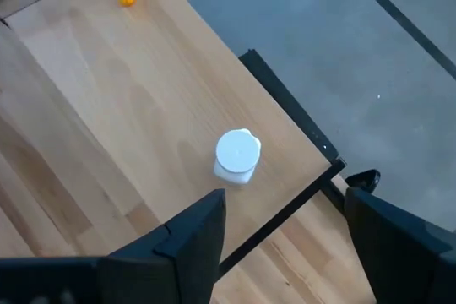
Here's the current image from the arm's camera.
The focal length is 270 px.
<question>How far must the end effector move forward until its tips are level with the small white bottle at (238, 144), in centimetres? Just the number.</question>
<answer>13</answer>
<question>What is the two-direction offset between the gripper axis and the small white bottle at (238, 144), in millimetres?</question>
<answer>left 34, then down 23</answer>
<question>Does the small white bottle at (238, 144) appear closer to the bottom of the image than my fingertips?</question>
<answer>no</answer>
